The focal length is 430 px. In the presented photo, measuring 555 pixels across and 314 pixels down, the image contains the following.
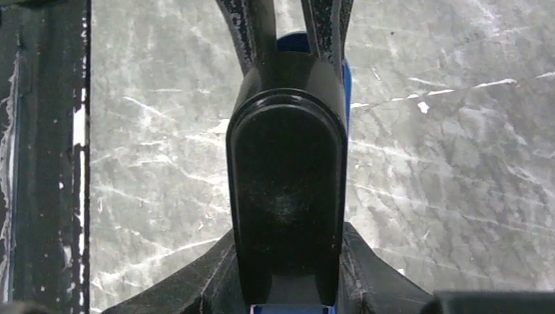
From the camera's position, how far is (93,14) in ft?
1.254

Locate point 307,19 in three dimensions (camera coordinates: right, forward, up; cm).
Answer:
(0.8, 11.7, 3.7)

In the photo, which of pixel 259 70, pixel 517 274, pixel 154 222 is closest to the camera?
pixel 259 70

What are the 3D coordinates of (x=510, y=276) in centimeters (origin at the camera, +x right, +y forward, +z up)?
(14.3, 25.1, -7.3)

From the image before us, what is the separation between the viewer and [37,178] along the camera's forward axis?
14.00 inches

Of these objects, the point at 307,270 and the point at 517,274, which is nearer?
the point at 307,270

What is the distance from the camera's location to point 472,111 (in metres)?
0.281

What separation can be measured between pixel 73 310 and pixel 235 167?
0.935 ft

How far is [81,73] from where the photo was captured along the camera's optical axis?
37.0 centimetres

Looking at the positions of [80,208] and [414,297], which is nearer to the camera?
[414,297]

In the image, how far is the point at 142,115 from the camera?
0.346 metres

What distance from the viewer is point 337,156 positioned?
9.4 cm

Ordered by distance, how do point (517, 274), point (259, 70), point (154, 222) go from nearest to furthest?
1. point (259, 70)
2. point (517, 274)
3. point (154, 222)

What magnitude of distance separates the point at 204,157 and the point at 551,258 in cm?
24.1

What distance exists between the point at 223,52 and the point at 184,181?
103 mm

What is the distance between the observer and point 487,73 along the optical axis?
0.931ft

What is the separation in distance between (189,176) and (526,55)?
0.249 m

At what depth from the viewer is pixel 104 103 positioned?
358mm

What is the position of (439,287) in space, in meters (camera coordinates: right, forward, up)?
(0.102, 0.260, -0.082)

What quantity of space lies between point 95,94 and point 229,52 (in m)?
0.115

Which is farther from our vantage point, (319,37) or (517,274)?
(517,274)

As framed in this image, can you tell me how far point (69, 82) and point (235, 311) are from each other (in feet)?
1.066

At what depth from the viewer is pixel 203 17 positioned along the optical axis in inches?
13.90
